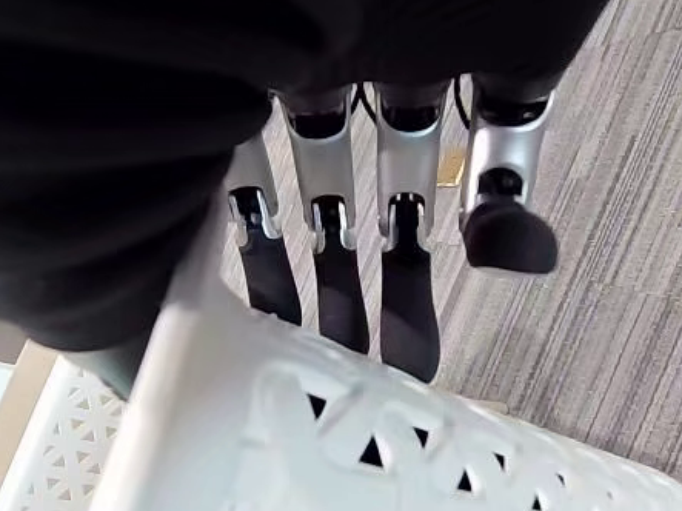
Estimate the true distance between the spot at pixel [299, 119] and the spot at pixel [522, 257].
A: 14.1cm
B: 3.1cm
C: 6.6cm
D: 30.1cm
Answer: C
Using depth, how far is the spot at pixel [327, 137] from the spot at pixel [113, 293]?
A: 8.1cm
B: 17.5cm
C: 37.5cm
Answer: A
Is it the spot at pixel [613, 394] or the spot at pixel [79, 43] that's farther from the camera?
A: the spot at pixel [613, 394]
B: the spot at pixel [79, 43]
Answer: A
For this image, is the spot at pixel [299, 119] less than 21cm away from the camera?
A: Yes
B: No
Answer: A
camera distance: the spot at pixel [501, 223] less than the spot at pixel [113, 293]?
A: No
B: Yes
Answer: A
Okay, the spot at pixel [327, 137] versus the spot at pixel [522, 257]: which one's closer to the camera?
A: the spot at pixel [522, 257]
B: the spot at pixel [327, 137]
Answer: A
